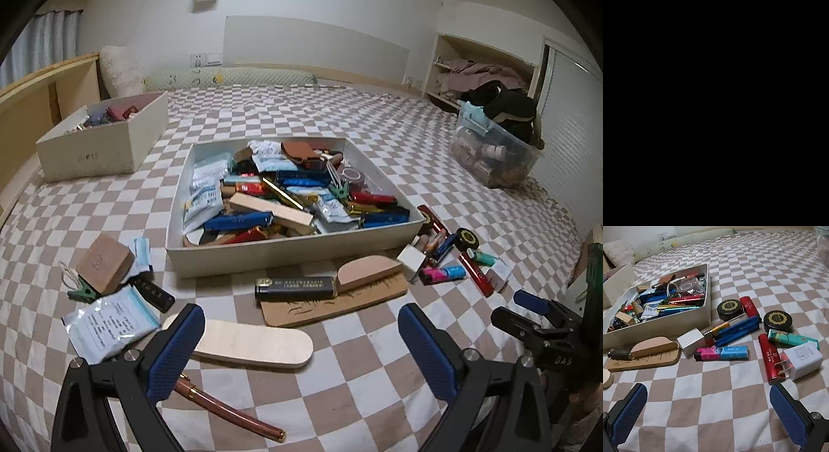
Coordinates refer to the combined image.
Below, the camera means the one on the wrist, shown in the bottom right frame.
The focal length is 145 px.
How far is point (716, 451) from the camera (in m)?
0.116
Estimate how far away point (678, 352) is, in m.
0.231
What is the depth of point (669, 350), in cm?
23.6
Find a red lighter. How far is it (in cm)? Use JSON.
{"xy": [770, 361], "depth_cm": 17.3}
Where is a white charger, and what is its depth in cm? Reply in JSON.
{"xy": [802, 361], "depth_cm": 14.1}
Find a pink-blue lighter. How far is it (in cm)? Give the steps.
Location: (722, 353)
Edges: (693, 354), (748, 352)
Size in the image = sqrt((748 - 693)**2 + (354 - 352)**2) = 55 px
Real size ~ 8.1 cm
Distance = focal length * real size / size in the image = 145 * 8.1 / 55 = 21.4 cm
